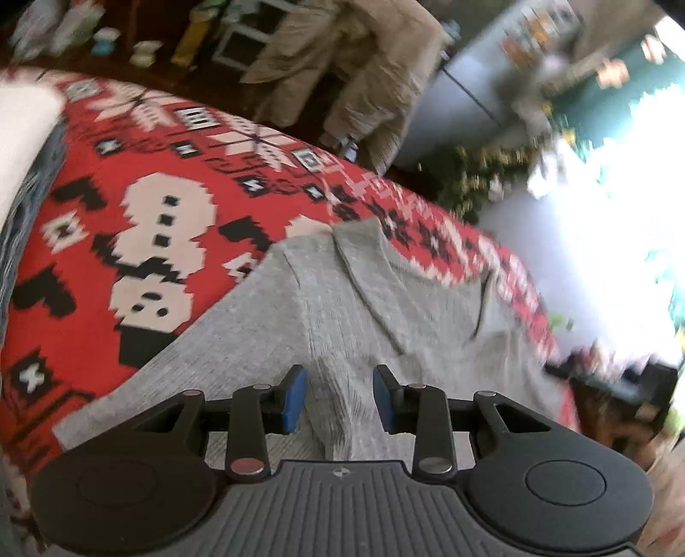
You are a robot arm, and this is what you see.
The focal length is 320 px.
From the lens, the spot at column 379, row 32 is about 66.8 cm away.
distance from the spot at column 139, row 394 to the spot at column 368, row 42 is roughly 101.2 cm
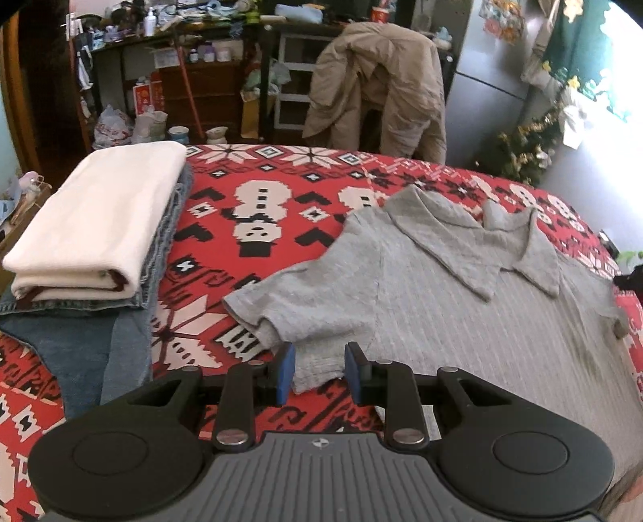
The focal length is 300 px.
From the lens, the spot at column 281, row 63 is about 139.5 cm away.
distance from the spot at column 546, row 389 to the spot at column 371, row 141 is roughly 127.5 cm
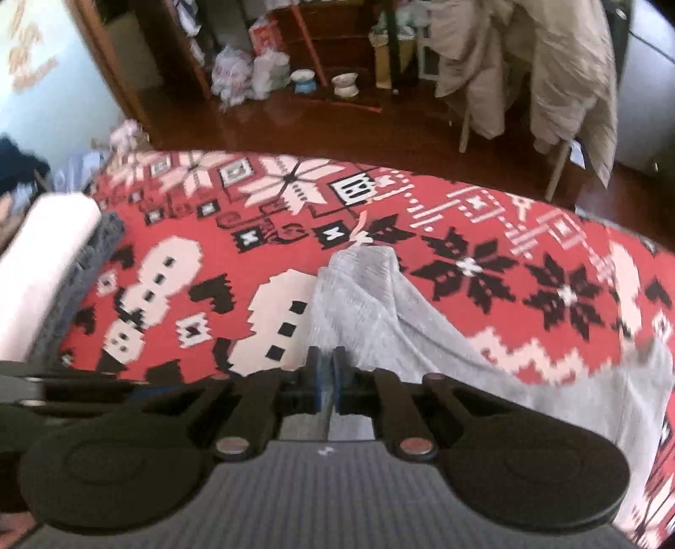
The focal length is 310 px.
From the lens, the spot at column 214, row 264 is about 24.2 cm away.
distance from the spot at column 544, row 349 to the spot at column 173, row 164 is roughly 42.1 cm
